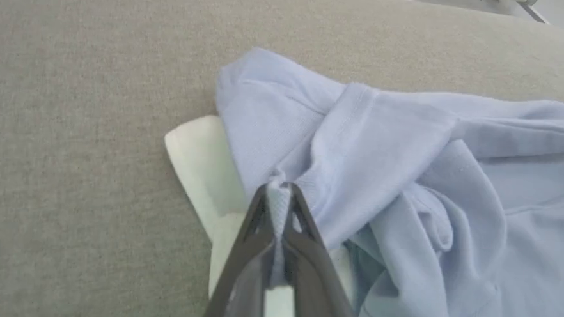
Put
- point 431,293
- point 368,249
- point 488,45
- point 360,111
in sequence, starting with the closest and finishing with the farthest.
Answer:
point 431,293, point 368,249, point 360,111, point 488,45

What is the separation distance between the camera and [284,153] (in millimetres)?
158

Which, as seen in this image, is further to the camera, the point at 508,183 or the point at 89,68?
the point at 508,183

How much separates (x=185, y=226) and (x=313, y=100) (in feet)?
0.334

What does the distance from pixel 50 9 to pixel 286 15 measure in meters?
0.192

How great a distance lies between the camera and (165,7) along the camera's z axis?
254 mm

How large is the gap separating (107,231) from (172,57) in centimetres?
13.1

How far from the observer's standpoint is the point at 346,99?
0.180 metres

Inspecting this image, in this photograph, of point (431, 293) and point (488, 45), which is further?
point (488, 45)

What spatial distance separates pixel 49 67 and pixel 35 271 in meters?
0.129

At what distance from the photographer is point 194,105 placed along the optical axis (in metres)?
0.203

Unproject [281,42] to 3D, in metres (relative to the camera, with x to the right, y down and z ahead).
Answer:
(-0.001, -0.098, 0.267)

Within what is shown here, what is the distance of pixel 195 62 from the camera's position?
0.224 metres

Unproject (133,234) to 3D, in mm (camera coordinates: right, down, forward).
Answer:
(-74, 38, 150)

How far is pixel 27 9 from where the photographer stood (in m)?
0.212

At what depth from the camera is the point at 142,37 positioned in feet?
0.739

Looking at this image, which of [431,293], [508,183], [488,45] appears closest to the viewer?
[431,293]

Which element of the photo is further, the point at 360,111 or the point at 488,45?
the point at 488,45

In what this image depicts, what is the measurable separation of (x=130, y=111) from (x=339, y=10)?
245mm

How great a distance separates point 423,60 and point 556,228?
0.184m

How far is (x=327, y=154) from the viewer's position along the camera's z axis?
0.505ft

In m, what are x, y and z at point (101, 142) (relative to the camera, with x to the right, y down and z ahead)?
(-0.103, -0.010, 0.171)

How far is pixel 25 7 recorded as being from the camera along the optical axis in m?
0.214
